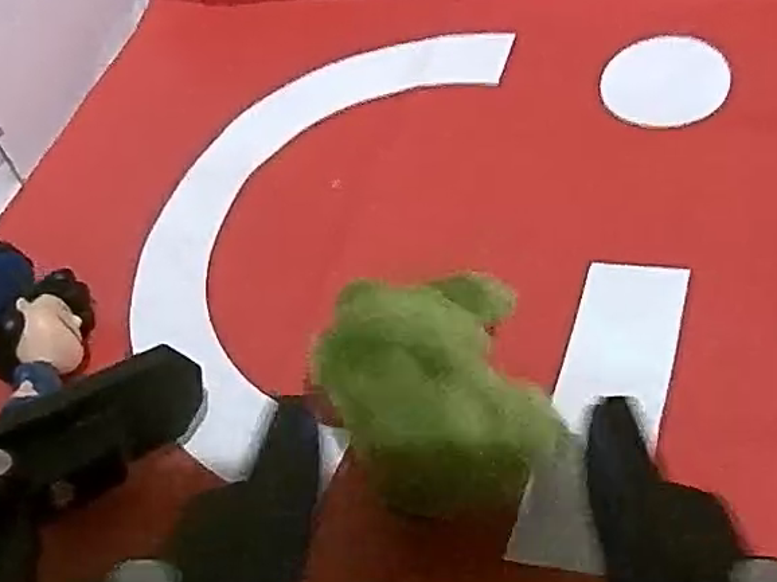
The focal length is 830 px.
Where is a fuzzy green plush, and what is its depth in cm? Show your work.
Pixel: (441, 402)
Edge pixels: (392, 283), (476, 515)
Span in pixels = sqrt((476 - 392)^2 + (515 - 283)^2) = 247 px
Real span ≈ 4.0 cm
Depth = focal length * real span / span in pixels = 830 * 4.0 / 247 = 13.4 cm
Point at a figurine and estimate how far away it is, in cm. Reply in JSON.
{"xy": [38, 335], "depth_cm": 15.9}
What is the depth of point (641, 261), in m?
0.17
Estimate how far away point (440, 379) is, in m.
0.12
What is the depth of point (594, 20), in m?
0.22
